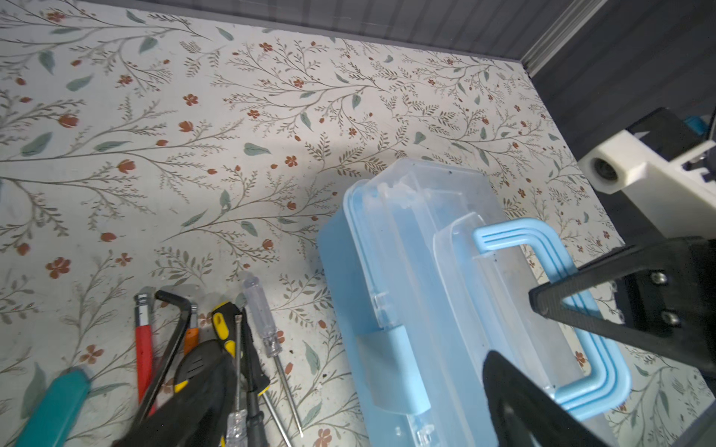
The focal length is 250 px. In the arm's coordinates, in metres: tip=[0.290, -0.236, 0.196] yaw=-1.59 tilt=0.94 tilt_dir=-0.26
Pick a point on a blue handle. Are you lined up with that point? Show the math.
Blue handle: pixel (597, 393)
Going straight down, the gripper lands at: (300, 356)
Offset right in the picture: about 0.174 m
Offset up in the picture: about -0.021 m
Picture right, in the arm's axes = (cos(yaw), sin(yaw)) = (cos(-1.59), sin(-1.59)) = (-0.019, -1.000)
Picture up, in the arm's axes = (-sin(yaw), cos(yaw)) = (1.000, -0.019)
Move = offset right * picture right + offset up * picture up = 0.174 * (-0.019, -1.000) + (-0.021) * (1.000, -0.019) = (-0.024, -0.174) m
New position = tip + move = (0.290, -0.236) + (-0.024, -0.174) = (0.266, -0.410) m
Length of the move = sqrt((-0.024)^2 + (-0.174)^2) = 0.176 m
Lined up (within 0.02 m)? 0.176 >= 0.02, so no
